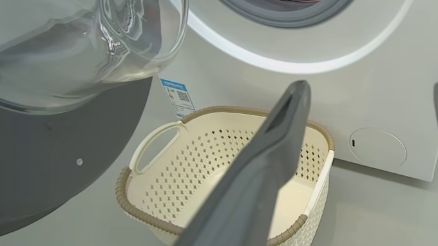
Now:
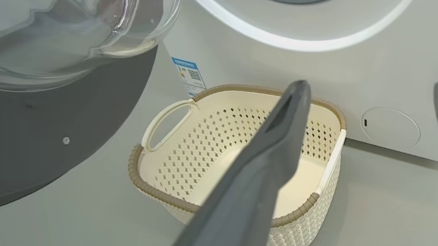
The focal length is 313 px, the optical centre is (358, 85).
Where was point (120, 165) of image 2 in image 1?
[108, 191]
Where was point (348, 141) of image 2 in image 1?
[336, 162]
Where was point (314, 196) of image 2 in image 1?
[302, 217]
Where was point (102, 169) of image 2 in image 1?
[86, 191]
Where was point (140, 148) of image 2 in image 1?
[128, 171]
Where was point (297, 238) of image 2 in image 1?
out of view
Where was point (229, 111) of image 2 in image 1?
[218, 132]
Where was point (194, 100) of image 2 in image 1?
[183, 122]
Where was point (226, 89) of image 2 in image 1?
[215, 110]
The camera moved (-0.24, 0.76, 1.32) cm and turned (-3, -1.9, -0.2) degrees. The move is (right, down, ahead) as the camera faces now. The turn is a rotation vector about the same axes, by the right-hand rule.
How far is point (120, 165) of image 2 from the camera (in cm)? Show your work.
In image 1: (108, 191)
Lens distortion: too large to triangulate
Estimated depth ~ 57.7 cm
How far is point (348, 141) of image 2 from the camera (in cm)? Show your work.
In image 1: (336, 162)
Lens distortion: small
With the camera's turn undone = (336, 162) rotated by (3, 1.9, 0.2) degrees = (346, 145)
Disparity in y = 145 - 141 = 4 px, too small to triangulate
Estimated depth ~ 63.2 cm
